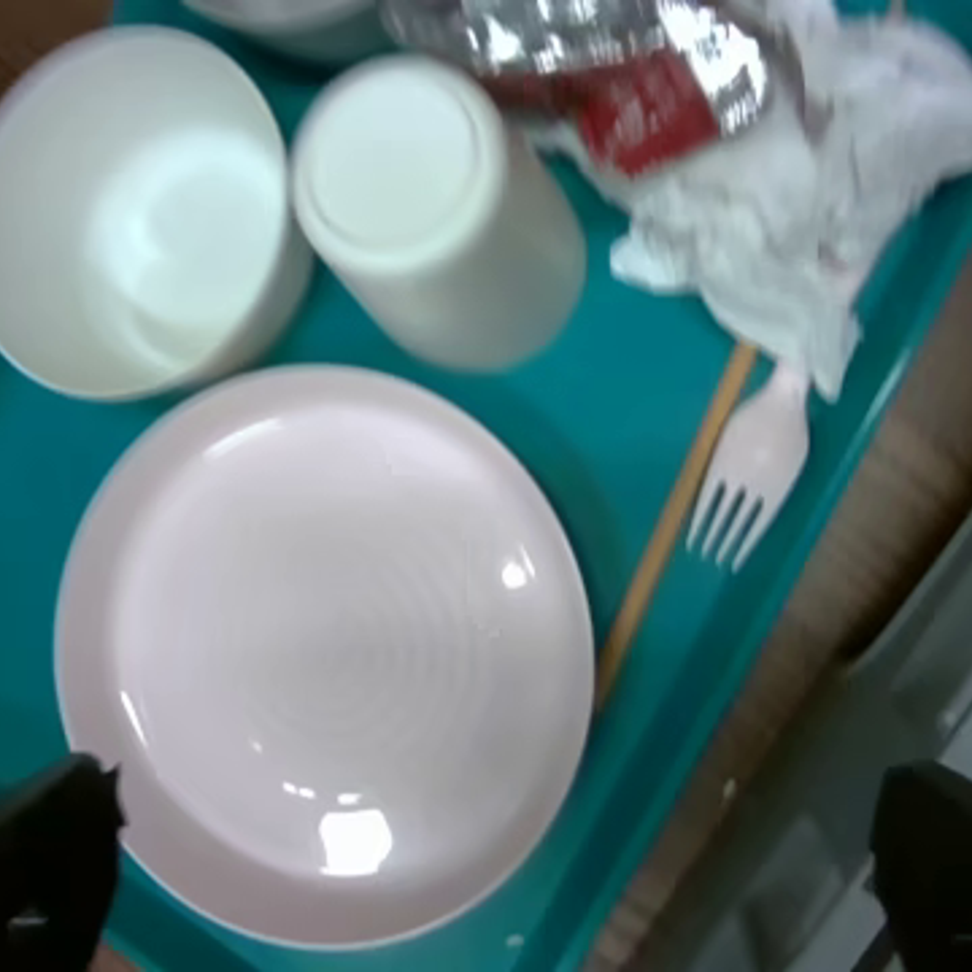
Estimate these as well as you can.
**Estimate the camera's range to the fork. (in mm) Answer in a sentence.**
The depth of the fork is 265 mm.

**lateral delta fingertips to the fork
(in mm) Answer in a sentence.**
I need to move sideways to line up with the fork, and the move is 77 mm right.

**Figure out the three-component gripper-frame offset to the foil wrapper at column 649, row 68. (in mm) Answer in a sentence.**
The fingertips will meet the foil wrapper at column 649, row 68 after a gripper-frame move of 40 mm right, 75 mm up and 183 mm forward.

**Camera view: the tan stick left or right of the gripper? Answer in a sentence.**
Measured against the claw, the tan stick lies right.

**How far in front of the end effector tip, along its axis, is the tan stick? (in mm) Answer in a sentence.**
Measured along the approach axis, the fingertips are short of the tan stick by 193 mm.

